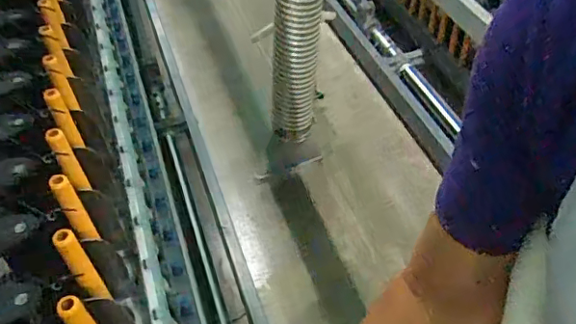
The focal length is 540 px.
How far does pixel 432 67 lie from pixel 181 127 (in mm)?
852

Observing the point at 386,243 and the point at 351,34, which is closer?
the point at 386,243

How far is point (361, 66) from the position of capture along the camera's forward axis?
1884 millimetres

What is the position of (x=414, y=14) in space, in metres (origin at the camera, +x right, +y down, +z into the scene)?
(0.437, -0.507, 1.862)

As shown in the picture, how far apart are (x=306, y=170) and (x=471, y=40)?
0.66m

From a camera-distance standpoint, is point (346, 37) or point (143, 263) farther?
point (346, 37)

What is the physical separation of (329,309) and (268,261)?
0.23m

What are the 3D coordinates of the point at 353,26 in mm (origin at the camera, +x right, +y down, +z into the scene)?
(219, -457, 1822)

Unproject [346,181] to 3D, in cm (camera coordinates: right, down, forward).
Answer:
(17.9, 6.1, 165.7)

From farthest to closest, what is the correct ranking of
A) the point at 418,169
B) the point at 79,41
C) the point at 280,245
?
1. the point at 418,169
2. the point at 280,245
3. the point at 79,41

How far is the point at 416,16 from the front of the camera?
185.9 centimetres

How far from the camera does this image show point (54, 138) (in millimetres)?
558

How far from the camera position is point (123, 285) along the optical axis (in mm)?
617

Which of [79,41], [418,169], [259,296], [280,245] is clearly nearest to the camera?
[79,41]

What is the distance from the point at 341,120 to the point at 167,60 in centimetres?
68.7

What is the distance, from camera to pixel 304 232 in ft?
4.93

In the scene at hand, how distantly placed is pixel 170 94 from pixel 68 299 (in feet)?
5.02

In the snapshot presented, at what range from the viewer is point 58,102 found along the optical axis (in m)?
0.60

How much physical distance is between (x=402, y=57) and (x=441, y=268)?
1.55 m

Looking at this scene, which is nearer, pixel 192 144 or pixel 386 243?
pixel 386 243

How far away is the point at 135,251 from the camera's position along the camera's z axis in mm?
656

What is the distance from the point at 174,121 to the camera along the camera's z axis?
1.81m

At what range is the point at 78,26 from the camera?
0.89 m
